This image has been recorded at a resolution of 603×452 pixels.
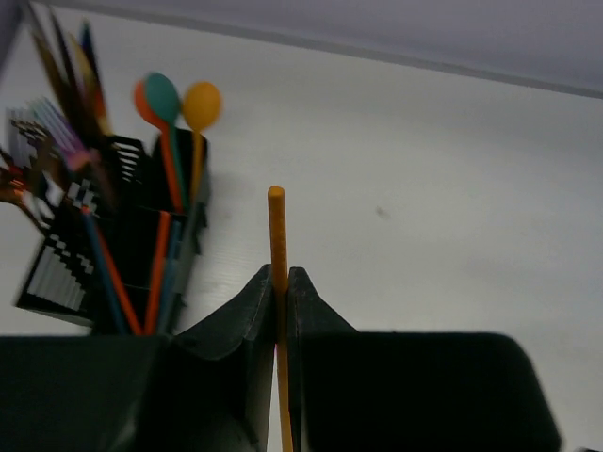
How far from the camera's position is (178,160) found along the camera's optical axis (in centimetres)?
34.7

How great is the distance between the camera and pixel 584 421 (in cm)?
41.0

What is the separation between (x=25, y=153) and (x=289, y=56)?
1.312ft

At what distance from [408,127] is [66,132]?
42.8 cm

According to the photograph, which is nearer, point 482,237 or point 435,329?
point 435,329

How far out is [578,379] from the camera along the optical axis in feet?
1.403

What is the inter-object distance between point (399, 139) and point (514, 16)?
0.802 ft

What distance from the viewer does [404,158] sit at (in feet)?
1.657

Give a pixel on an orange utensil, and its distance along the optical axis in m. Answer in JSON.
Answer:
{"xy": [276, 220], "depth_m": 0.116}

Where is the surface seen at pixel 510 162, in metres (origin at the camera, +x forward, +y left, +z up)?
(0.533, -0.310, 0.101)

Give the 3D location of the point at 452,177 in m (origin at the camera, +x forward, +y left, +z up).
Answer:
(0.507, -0.214, 0.075)

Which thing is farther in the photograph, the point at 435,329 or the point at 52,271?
the point at 435,329

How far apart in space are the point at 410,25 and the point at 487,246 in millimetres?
341

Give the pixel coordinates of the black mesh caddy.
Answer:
(57, 267)

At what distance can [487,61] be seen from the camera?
0.592 metres

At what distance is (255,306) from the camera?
0.329ft

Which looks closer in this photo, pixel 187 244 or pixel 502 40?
pixel 187 244

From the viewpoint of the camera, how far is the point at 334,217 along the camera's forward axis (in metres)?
0.455

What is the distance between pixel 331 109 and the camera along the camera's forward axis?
1.691 ft
